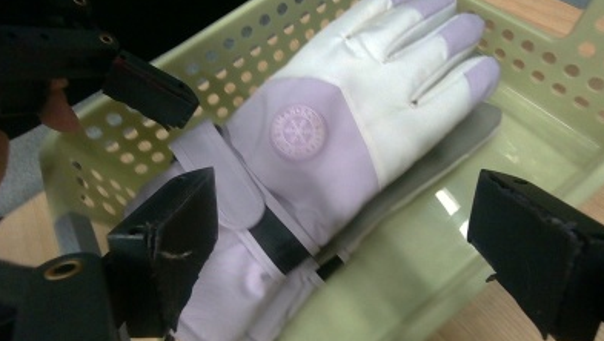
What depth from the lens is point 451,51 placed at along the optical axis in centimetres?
18.8

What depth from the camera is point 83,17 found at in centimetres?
15.2

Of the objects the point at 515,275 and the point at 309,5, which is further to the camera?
the point at 309,5

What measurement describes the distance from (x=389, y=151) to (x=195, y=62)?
14.4 centimetres

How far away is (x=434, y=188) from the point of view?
0.705 feet

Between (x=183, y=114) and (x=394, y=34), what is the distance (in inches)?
4.87

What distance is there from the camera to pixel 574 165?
20.2 centimetres

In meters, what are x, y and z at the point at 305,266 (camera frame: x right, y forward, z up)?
(0.002, 0.184, -0.053)

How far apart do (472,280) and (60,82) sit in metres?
0.185

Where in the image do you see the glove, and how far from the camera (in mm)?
(331, 134), 178 mm

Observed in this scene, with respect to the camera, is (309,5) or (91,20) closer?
(91,20)

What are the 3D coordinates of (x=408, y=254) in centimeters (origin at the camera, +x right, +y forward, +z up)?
(6.4, 20.0, -5.1)

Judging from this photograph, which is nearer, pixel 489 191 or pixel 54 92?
pixel 489 191

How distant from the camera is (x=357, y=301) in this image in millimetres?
194

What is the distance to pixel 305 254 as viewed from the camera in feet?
0.529

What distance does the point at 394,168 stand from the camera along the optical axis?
6.54 inches

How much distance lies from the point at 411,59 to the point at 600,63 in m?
0.106

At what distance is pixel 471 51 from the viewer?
19.7 cm
